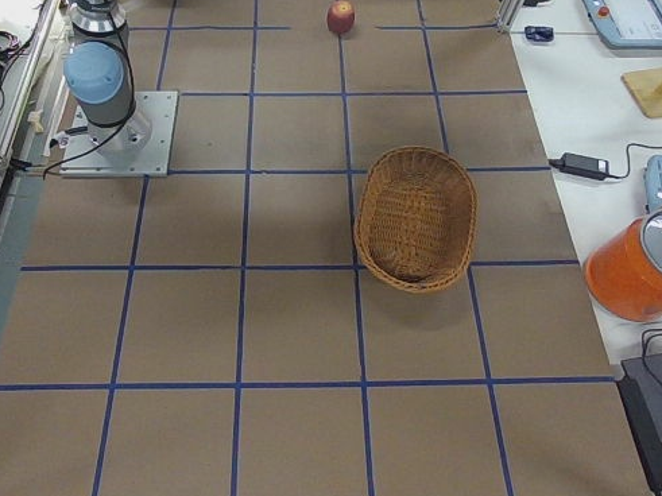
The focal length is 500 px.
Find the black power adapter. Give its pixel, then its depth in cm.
(573, 165), 125.3 cm
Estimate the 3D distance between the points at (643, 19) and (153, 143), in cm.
149.2
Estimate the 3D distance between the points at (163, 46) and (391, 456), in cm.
114.9
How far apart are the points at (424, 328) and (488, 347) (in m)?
0.127
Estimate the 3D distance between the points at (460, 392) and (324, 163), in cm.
56.9
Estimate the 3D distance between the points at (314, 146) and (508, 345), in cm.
60.9
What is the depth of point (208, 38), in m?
1.399
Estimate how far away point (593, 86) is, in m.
1.404
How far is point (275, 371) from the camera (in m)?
0.957
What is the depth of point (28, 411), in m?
0.923
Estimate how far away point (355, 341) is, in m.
0.982
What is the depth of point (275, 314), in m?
1.014
